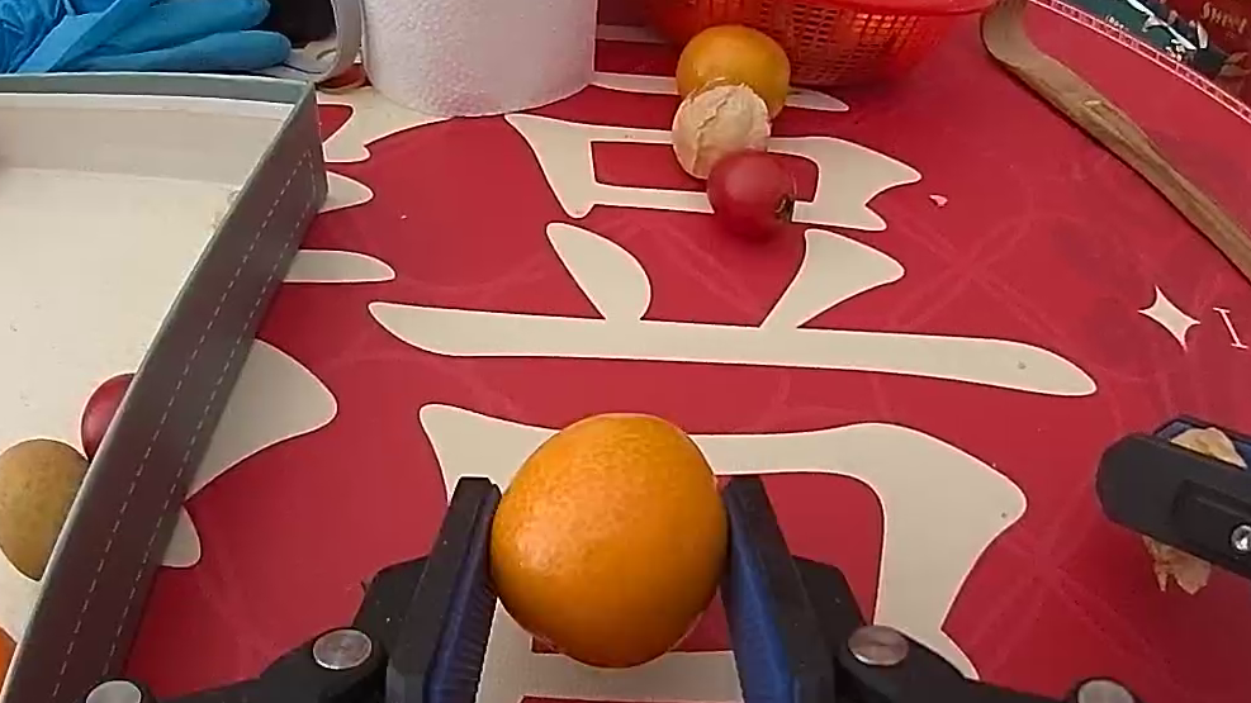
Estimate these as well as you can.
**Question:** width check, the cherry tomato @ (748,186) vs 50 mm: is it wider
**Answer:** No

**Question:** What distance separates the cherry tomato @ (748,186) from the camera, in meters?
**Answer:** 0.197

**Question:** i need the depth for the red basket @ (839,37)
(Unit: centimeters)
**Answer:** 23.5

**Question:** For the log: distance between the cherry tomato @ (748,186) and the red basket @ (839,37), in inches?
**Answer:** 3.1

